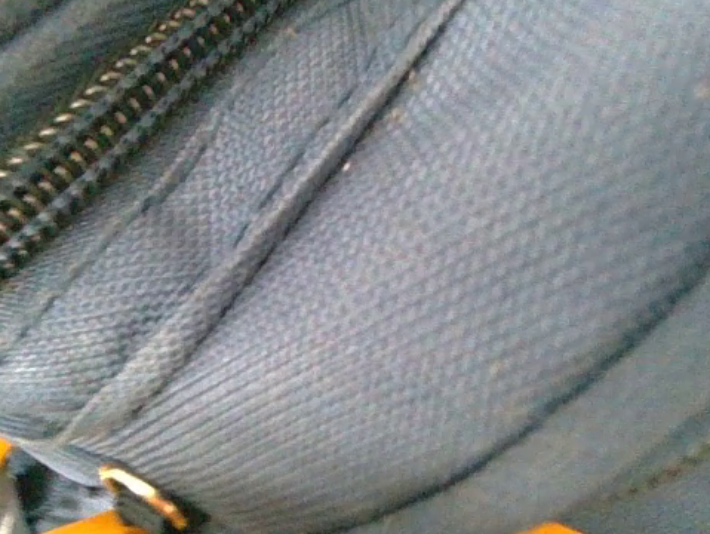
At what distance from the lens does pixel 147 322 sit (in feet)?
0.204

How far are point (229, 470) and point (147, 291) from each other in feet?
0.070

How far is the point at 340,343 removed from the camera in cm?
5.4

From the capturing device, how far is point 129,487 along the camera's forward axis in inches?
2.42

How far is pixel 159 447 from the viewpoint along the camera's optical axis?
2.37 inches

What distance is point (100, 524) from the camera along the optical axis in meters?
0.067

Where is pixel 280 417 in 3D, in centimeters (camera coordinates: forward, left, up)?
(5.4, 0.7, -1.4)

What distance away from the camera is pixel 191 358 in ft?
0.196

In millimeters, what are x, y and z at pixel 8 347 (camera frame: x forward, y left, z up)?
(67, 42, -10)

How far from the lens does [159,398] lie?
0.060 metres

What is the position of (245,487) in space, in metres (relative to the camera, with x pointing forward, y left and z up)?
(0.056, 0.011, -0.021)

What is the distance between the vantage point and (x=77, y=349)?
0.063 m

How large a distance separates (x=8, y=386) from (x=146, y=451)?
2.1cm

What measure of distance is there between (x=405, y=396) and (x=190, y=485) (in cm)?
2.4

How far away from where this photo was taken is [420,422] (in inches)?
2.10
